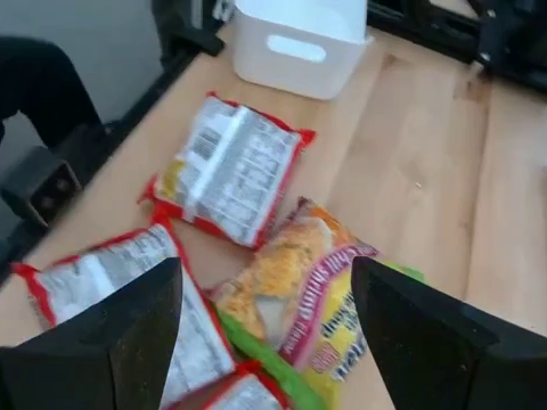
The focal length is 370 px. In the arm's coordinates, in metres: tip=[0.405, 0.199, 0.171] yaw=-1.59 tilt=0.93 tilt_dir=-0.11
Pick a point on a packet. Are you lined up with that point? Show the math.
Packet: at (218, 189)
Where the gripper would land, going straight down: (223, 362)
Gap right in the image ≈ -0.008 m
Gap up in the image ≈ 0.127 m
Image right, in the arm's axes = (cos(yaw), sin(yaw)) = (cos(-1.59), sin(-1.59)) = (-0.019, -1.000)
Image up, in the arm's axes = (-sin(yaw), cos(yaw)) = (1.000, -0.019)
Move = gap right · image right + gap up · image up = -0.008 · (-0.019, -1.000) + 0.127 · (1.000, -0.019) = (0.127, 0.006) m
Target = tip + move = (0.405, 0.199) + (0.127, 0.006) = (0.532, 0.205) m
Length of the move = √(0.127² + 0.006²) = 0.127 m
Lined up (within 0.02 m)? 0.127 ≥ 0.02, so no
